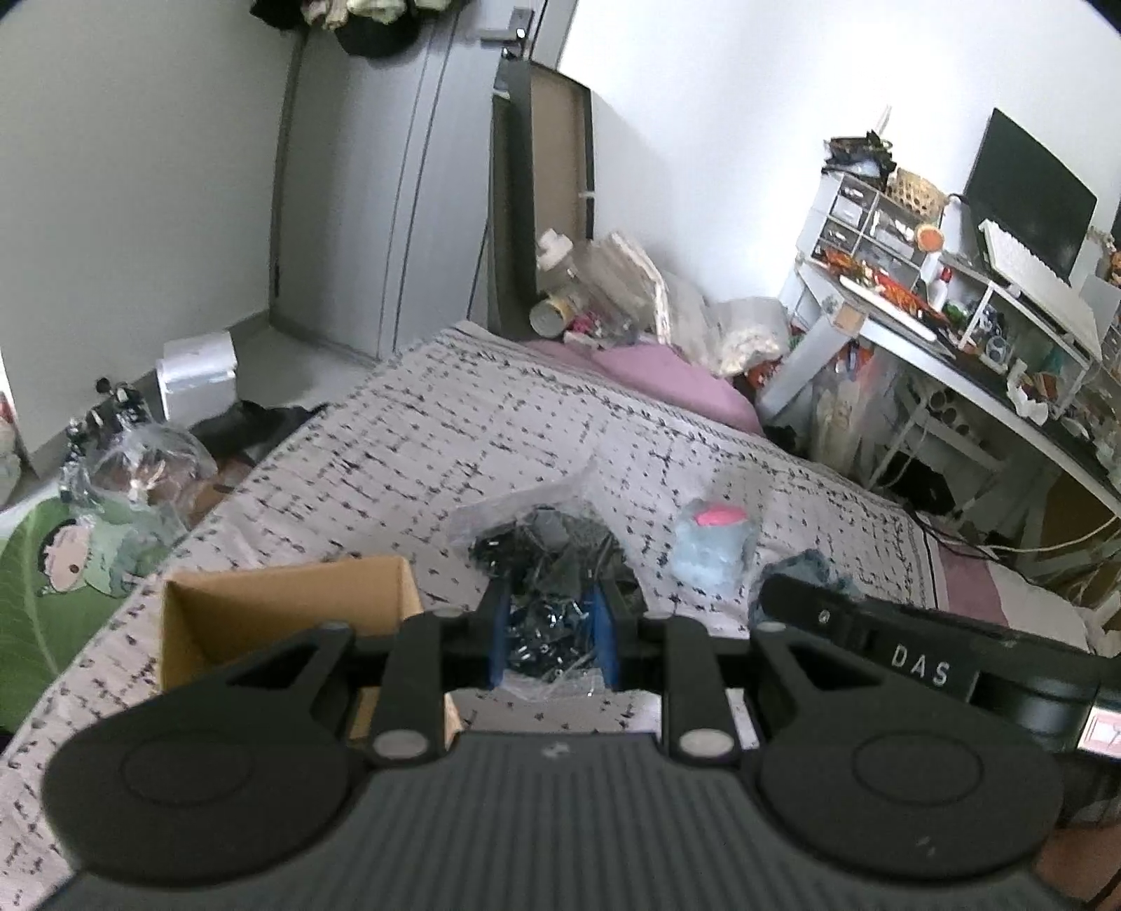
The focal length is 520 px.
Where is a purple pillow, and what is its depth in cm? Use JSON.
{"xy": [666, 380], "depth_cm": 75.1}
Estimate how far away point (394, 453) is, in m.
0.496
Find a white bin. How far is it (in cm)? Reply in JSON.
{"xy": [199, 374], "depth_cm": 101.0}
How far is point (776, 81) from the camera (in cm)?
75.9
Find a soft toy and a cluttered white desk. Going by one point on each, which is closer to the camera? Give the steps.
Soft toy: pixel (714, 544), depth ≈ 41.9 cm
Cluttered white desk: pixel (981, 329), depth ≈ 67.5 cm
Depths: 41.9 < 67.5
Closer to the camera: soft toy
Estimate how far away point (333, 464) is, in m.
0.457
